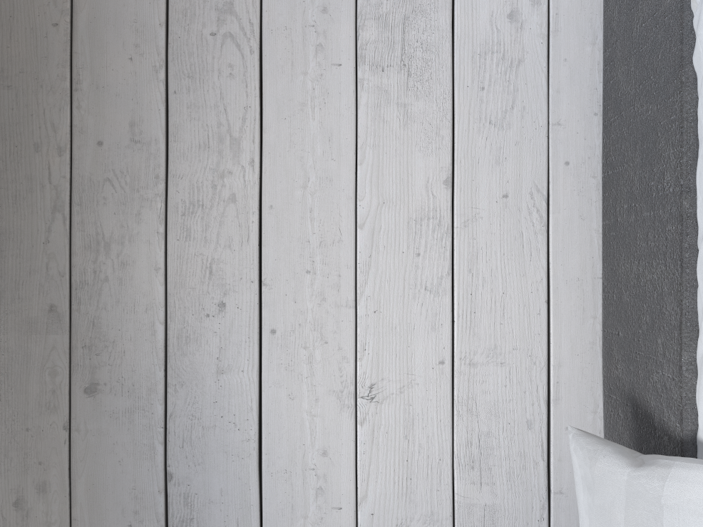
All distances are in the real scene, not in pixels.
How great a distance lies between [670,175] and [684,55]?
16 centimetres

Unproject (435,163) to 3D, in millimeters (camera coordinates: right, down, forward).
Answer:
(153, -181, 1142)

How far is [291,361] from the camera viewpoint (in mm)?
1146

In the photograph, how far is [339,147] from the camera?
1.14m

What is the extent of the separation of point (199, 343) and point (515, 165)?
25.8 inches

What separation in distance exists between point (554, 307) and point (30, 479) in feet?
3.27

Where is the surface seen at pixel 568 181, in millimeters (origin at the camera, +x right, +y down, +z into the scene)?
(393, -149, 1141)

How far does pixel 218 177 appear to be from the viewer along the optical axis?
1.15 metres

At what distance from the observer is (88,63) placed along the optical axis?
115 centimetres

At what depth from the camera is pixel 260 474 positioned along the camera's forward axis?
1173 mm

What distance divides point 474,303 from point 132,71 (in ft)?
2.46

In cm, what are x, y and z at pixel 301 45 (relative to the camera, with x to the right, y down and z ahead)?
(-9, -40, 114)

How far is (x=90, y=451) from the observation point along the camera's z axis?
115 centimetres

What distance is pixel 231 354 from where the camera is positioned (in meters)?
1.15

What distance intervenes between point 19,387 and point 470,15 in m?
1.06

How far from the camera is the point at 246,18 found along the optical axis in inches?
45.0

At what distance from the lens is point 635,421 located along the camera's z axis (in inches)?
38.3

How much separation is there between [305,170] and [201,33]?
313mm
